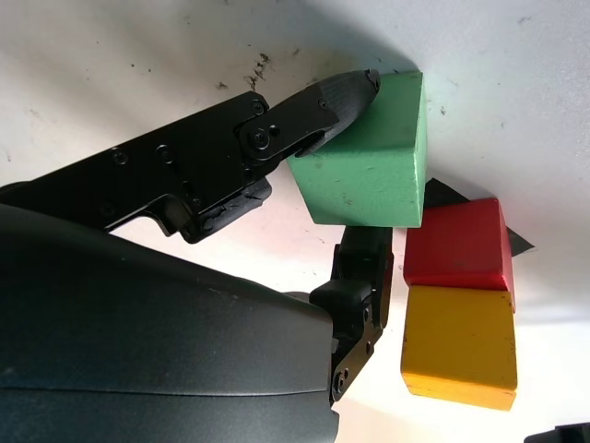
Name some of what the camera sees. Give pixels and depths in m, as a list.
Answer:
- green block [369, 170]: 0.126 m
- red block [456, 244]: 0.190 m

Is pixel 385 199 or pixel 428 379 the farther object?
pixel 428 379

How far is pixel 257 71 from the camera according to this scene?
0.174 metres

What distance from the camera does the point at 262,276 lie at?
0.347 m

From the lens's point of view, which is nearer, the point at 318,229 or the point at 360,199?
the point at 360,199

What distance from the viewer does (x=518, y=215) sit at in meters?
0.204

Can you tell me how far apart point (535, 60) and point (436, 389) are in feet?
0.486

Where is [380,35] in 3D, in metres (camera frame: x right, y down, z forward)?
(0.032, -0.076, 0.147)

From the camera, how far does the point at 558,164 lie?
0.173 m

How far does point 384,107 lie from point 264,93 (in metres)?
0.074

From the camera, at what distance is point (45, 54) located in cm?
19.5

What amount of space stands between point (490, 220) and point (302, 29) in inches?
5.23

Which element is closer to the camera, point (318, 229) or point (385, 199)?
point (385, 199)

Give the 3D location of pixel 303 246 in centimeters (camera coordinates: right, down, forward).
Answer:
(0.1, 1.9, 28.7)

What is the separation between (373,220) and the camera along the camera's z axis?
15.0 cm

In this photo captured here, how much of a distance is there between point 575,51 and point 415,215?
0.280ft

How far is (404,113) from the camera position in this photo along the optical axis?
12.8 centimetres

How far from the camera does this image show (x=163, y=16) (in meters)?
0.163
